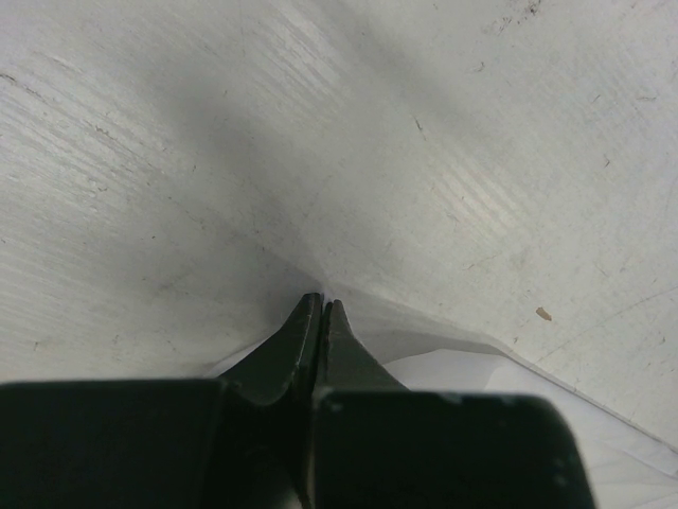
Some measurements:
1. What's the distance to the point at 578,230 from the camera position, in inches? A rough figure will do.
7
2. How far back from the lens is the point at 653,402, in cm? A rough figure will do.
25
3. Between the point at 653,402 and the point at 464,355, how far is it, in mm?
157
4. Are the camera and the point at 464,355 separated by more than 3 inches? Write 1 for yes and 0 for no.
1
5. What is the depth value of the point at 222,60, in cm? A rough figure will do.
11
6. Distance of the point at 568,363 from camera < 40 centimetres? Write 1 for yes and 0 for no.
1
